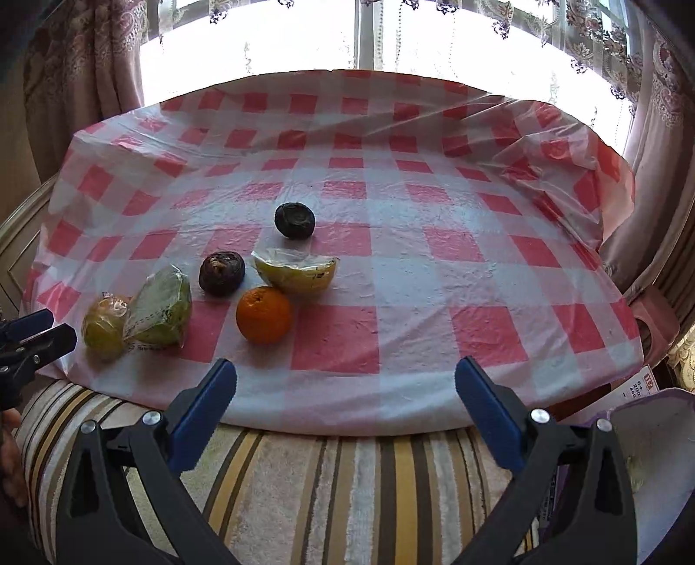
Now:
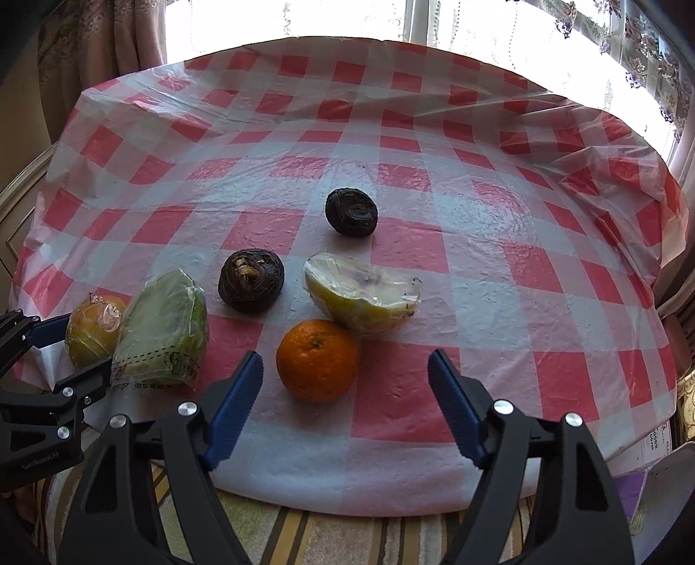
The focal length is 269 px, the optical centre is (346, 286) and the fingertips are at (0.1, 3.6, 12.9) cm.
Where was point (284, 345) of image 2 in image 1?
[239, 303]
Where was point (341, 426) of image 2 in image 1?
[283, 361]
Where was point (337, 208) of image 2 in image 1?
[282, 218]
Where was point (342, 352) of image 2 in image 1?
[275, 302]
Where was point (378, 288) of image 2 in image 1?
[302, 262]
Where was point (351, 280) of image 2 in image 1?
[283, 259]
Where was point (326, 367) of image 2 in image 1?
[264, 311]
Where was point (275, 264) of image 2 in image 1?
[237, 259]
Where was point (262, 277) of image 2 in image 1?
[228, 268]
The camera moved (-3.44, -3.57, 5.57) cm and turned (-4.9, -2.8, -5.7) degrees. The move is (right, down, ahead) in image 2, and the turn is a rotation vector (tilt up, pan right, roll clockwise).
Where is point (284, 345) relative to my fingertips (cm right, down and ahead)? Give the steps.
In image 1: (239, 303)
Lens distortion: small
With the camera's turn undone = (239, 303) rotated by (4.9, 2.8, 5.7) degrees = (254, 270)
Shift in y = 270 - 345 = -75 px
Pixels from centre = 270 - 286 = -16 px
Depth = (focal length * move down - pixels from centre * move ahead) / shift = (269 * (-3.57) - (-16) * 5.57) / (-75) = (-960.33 - (-89.12)) / (-75) = -871.21 / (-75) = 11.6 cm
Right of the camera = (x - centre x) * depth / focal length = (284 - 346) * 11.6 / 269 = -2.7 cm
Down from the camera = (y - centre y) * depth / focal length = (345 - 286) * 11.6 / 269 = 2.5 cm
Offset = (right, down, depth) - fingertips = (-2.7, 2.5, 11.6) - (0.1, 3.6, 12.9) = (-2.8, -1.1, -1.3) cm
If I closed now, would that point be between the fingertips? maybe
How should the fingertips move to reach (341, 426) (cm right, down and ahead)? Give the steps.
In image 1: (283, 361)
Lens distortion: too large to triangulate
Estimated depth ~ 11.6 cm
Right of the camera ~ -0.2 cm
Down from the camera ~ 6.7 cm
Offset = (right, down, depth) - fingertips = (-0.2, 6.7, 11.6) - (0.1, 3.6, 12.9) = (-0.3, 3.1, -1.3) cm
If I closed now, would that point be between the fingertips? no
